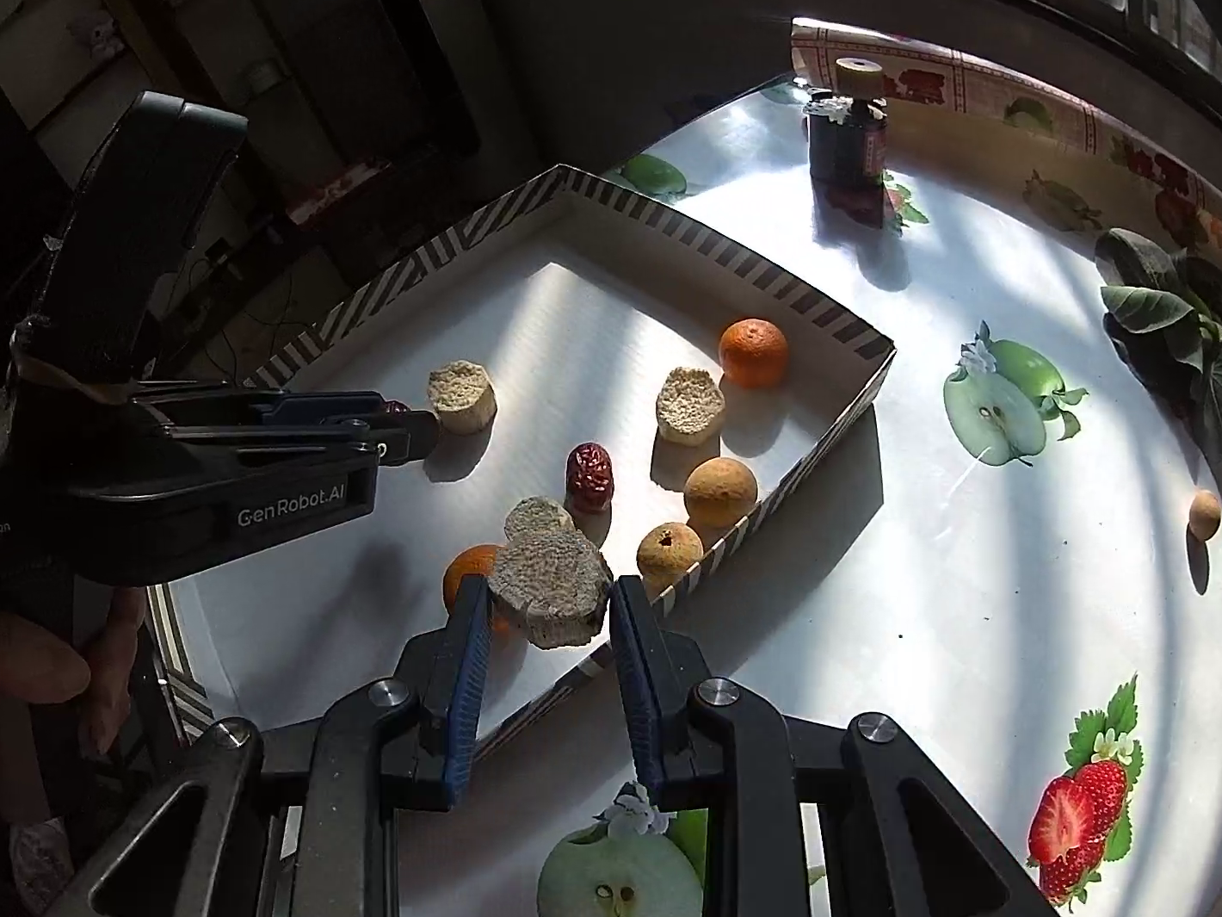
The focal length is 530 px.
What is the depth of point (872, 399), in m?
0.203
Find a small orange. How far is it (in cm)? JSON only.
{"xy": [753, 349], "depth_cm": 20.4}
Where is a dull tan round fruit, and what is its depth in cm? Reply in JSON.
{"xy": [672, 547], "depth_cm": 17.2}
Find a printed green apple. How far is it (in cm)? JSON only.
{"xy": [610, 897], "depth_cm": 13.3}
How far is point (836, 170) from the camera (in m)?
0.279
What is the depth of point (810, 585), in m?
0.174
